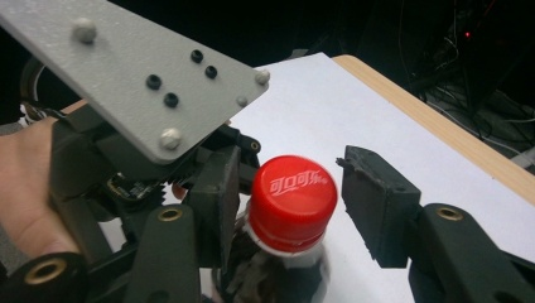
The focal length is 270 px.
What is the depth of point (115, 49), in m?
0.069
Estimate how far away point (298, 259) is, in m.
0.113
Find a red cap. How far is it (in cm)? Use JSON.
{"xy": [294, 195], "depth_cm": 8.7}
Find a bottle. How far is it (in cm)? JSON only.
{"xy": [268, 232], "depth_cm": 8.7}
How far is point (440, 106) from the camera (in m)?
1.555
